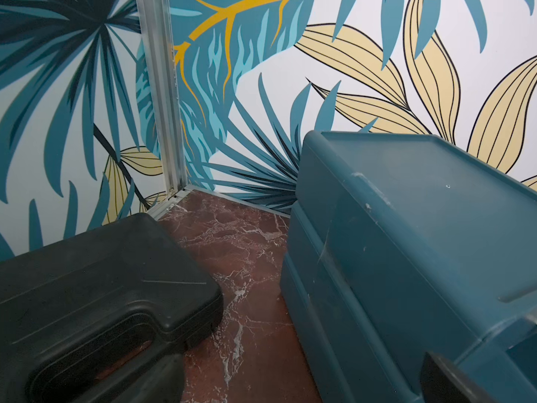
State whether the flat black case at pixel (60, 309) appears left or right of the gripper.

left

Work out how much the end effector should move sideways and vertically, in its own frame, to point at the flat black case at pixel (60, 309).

left: 22.8cm, then down: 8.7cm

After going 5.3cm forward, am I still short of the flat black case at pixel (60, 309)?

yep

